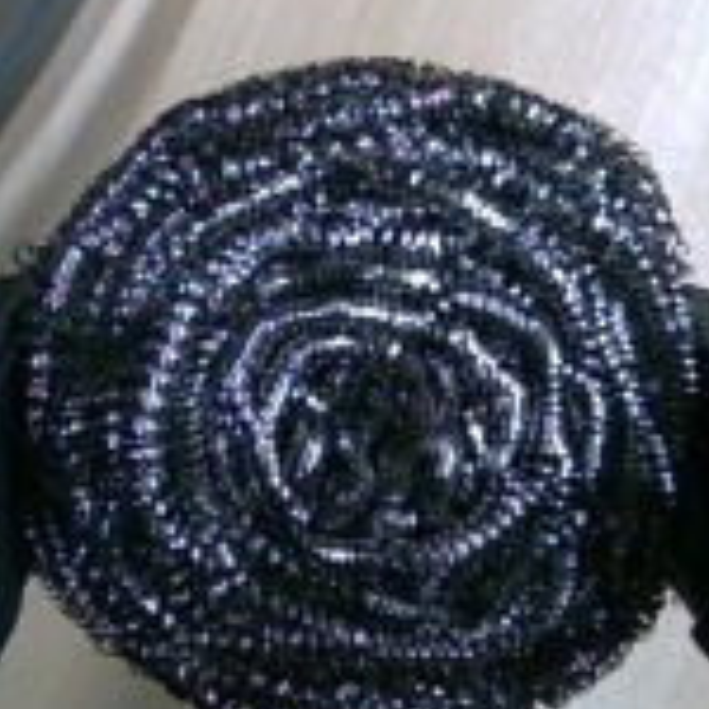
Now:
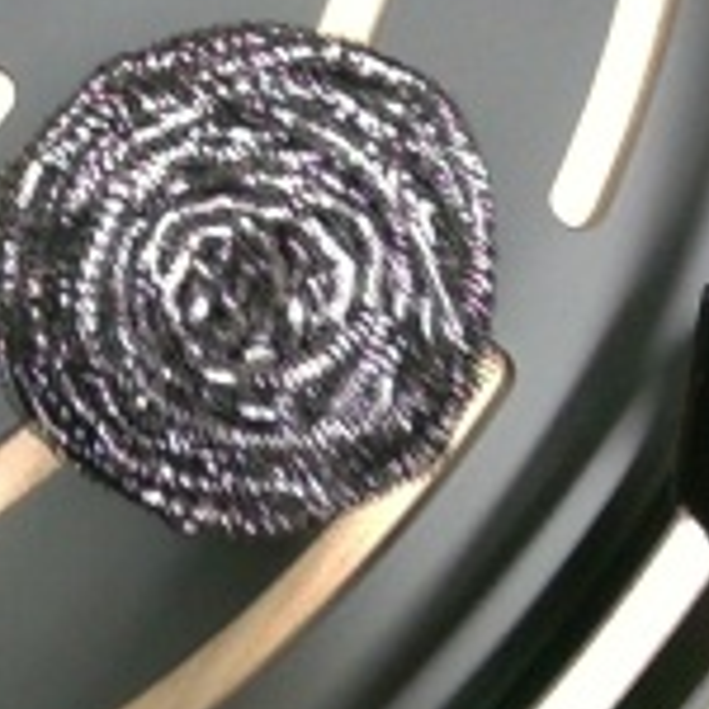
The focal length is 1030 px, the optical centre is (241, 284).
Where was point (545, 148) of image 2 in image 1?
out of view
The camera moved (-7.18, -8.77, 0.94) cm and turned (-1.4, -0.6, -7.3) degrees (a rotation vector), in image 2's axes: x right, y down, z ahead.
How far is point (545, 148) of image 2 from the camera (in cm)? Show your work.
Same point in image 1: out of view, so can't triangulate
Depth by eye ≈ 14.9 cm
